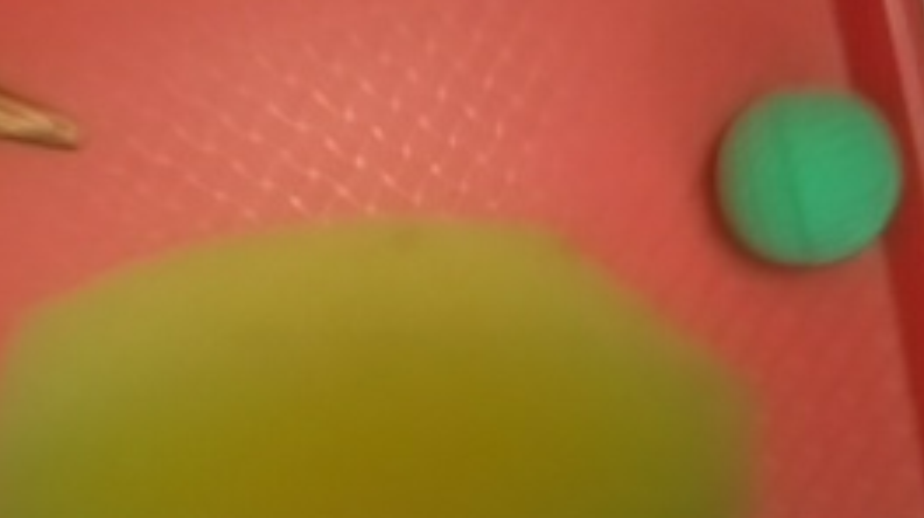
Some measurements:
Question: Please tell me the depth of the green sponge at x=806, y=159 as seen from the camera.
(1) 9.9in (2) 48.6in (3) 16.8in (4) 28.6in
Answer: (1)

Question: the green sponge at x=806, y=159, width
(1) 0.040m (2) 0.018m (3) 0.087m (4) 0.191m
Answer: (1)

